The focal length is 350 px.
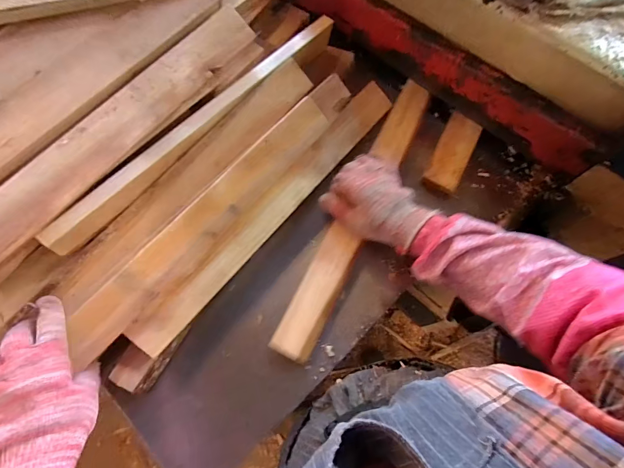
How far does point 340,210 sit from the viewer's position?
0.460 metres

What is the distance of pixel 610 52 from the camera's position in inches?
14.54

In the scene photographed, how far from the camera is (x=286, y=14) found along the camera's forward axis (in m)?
0.622

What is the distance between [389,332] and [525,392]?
107.9cm

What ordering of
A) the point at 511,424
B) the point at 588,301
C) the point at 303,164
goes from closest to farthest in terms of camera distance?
the point at 511,424, the point at 588,301, the point at 303,164

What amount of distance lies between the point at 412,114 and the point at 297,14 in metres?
0.294

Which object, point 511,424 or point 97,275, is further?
point 97,275

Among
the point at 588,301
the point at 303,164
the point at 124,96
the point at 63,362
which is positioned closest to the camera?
the point at 588,301

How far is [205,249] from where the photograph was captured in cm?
41.8

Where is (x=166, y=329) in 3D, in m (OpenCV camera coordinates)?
(-0.172, 0.113, 0.416)

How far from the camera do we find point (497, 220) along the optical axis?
0.496 meters

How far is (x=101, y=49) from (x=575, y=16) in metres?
0.517

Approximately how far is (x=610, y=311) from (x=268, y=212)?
35.6 centimetres

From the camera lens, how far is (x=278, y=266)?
1.783 ft

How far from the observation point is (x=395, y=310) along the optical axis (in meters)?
1.266

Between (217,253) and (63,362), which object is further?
(217,253)

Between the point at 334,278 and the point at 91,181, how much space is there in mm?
296

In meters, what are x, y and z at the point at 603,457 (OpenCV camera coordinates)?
(0.134, 0.103, 0.161)

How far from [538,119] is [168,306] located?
19.97 inches

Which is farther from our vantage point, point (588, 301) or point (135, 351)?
point (135, 351)

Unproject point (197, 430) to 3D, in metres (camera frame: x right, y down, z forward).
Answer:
(-0.155, 0.265, 0.472)

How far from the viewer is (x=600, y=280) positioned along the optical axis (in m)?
0.294

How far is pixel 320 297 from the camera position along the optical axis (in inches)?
17.54
